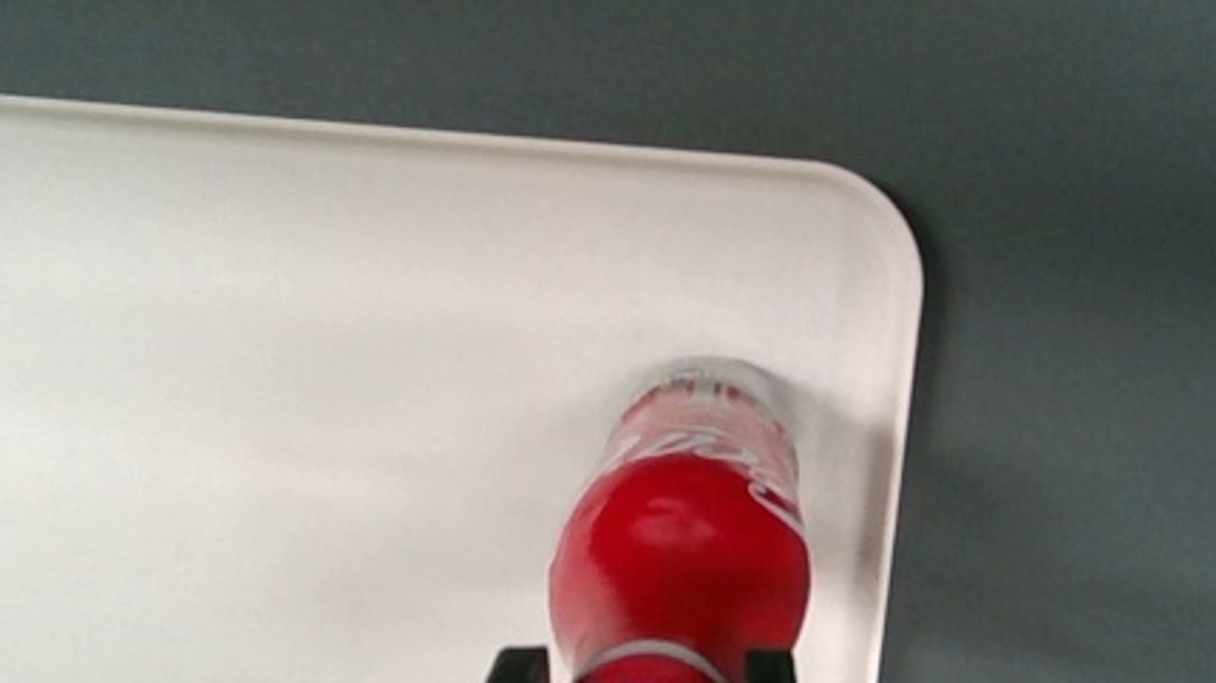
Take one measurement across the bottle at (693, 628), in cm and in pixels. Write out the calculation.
Real size ≈ 4.2 cm
Opposite edges: (554, 623), (798, 632)
Size in pixels = √((798 - 554)² + (632 - 623)²) = 244 px
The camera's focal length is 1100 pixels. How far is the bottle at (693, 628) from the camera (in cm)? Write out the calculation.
Depth = focal length × real size / size in pixels = 1100 × 4.2 / 244 = 18.9 cm
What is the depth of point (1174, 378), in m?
0.298
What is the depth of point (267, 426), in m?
0.340
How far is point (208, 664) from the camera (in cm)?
35.0
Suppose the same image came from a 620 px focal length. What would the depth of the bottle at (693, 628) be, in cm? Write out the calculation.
Depth = focal length × real size / size in pixels = 620 × 4.2 / 244 = 10.7 cm
